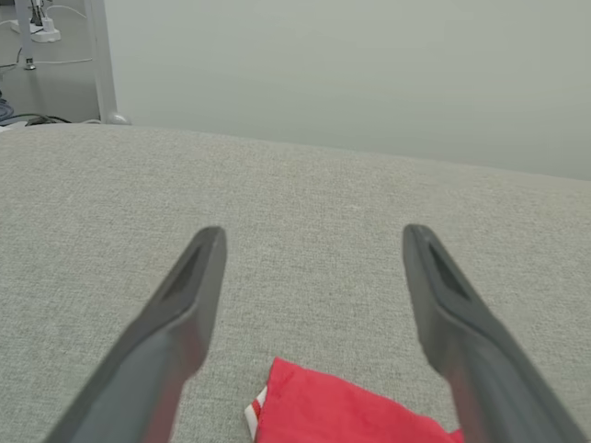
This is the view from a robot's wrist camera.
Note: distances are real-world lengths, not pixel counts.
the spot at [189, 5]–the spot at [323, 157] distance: 335 mm
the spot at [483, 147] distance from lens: 696 mm
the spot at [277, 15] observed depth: 606 mm
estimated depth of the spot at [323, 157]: 444 mm
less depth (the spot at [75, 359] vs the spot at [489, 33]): The spot at [75, 359]
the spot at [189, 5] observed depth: 608 mm
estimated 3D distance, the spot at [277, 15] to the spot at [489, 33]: 289 mm
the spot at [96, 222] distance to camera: 325 mm
